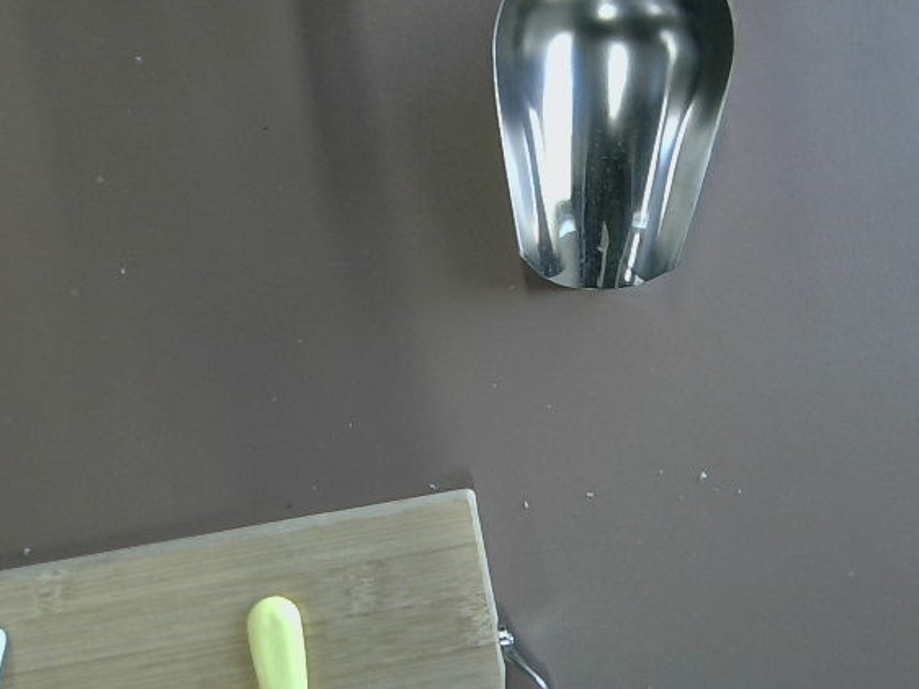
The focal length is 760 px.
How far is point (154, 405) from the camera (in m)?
0.342
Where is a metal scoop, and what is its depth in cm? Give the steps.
Position in the image: (614, 123)
Edges: (494, 96), (726, 96)
Span in the image = 726 − 494 = 232 px
Physical span ≈ 9.5 cm
Depth = focal length × physical span / span in the image = 760 × 9.5 / 232 = 31.1 cm
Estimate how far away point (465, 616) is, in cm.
32.5
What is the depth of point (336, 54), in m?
0.341
